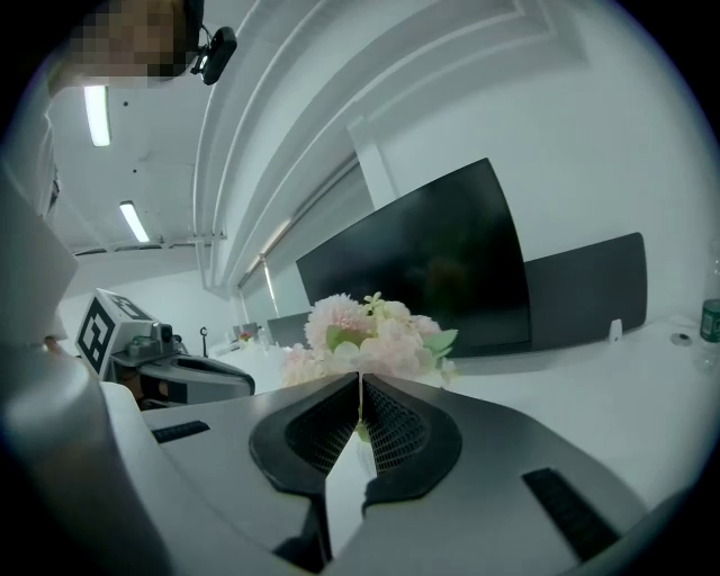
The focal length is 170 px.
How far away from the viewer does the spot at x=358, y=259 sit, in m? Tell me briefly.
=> The spot at x=358, y=259 sits 0.4 m from the camera.
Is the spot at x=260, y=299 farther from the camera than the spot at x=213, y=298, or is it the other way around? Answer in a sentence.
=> Of the spot at x=260, y=299 and the spot at x=213, y=298, the one farther from the camera is the spot at x=213, y=298.
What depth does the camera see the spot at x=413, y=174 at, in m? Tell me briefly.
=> The depth of the spot at x=413, y=174 is 0.5 m.
